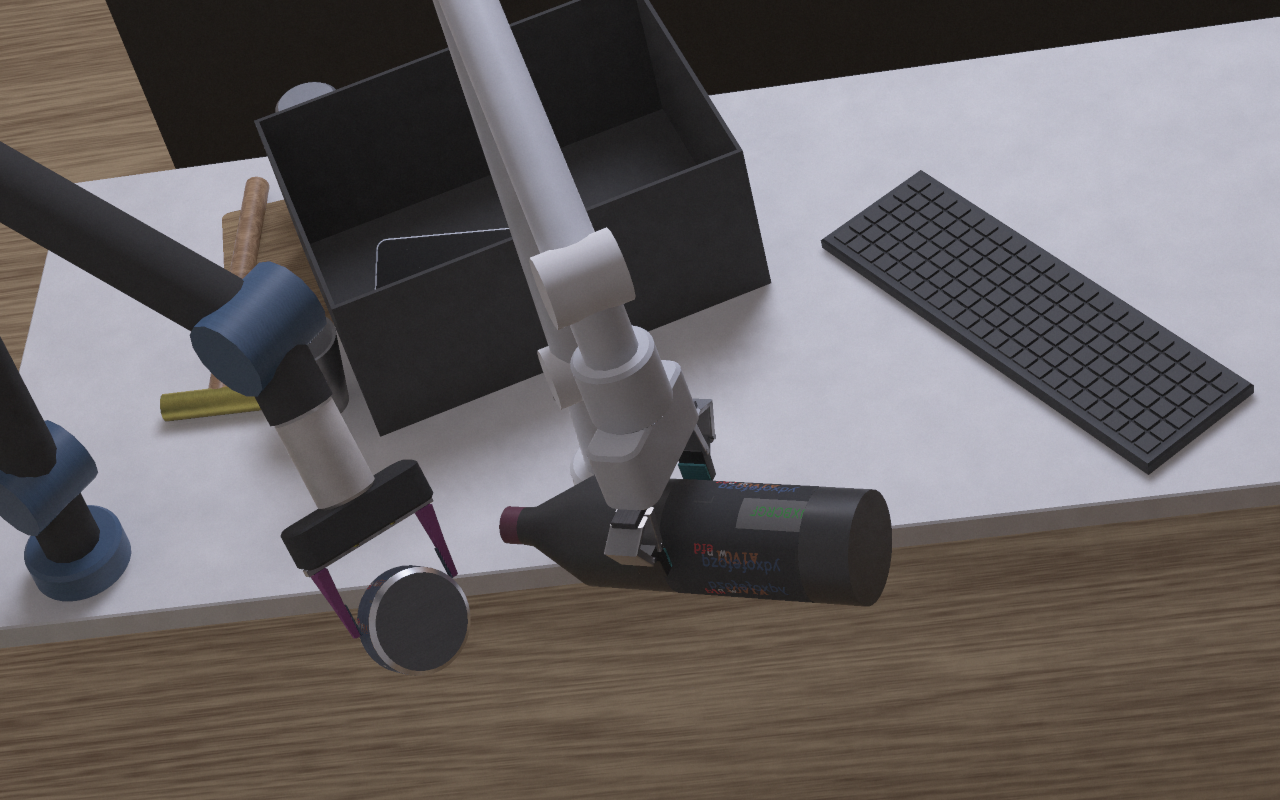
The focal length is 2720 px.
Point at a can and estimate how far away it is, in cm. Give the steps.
Location: (414, 620)
Opposite edges: (358, 612), (469, 628)
Size in pixels = √((469 - 358)² + (628 - 612)²) = 112 px
Actual size ≈ 8.9 cm
Distance = focal length · actual size / size in pixels = 2720 · 8.9 / 112 = 216.1 cm
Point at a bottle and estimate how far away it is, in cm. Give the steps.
Location: (726, 540)
Opposite edges: (499, 523), (891, 549)
Size in pixels = √((891 - 499)² + (549 - 523)²) = 393 px
Actual size ≈ 31.8 cm
Distance = focal length · actual size / size in pixels = 2720 · 31.8 / 393 = 220.1 cm
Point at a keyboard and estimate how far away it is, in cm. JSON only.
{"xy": [1039, 321], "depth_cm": 247.8}
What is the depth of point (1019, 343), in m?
2.47
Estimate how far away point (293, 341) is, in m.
2.06
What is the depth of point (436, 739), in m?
3.28
